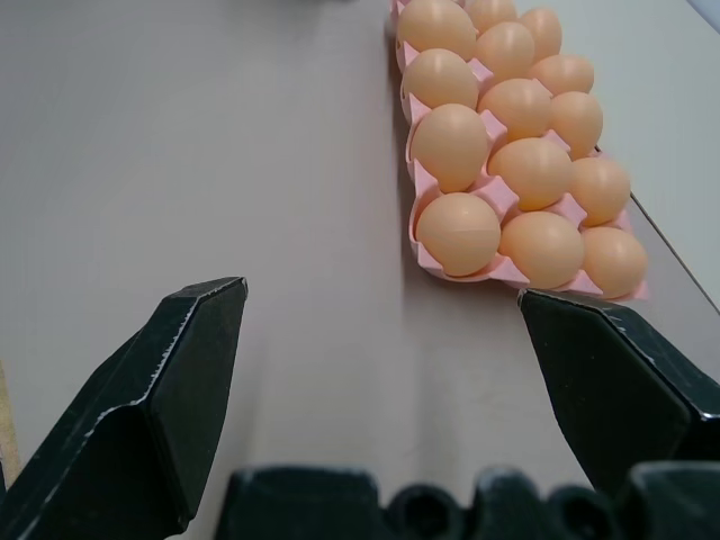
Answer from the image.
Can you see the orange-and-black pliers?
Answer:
no
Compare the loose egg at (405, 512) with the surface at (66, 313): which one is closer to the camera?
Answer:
no loose egg in this image
Locate a carton with one point.
Answer:
(419, 180)
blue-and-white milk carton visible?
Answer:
no
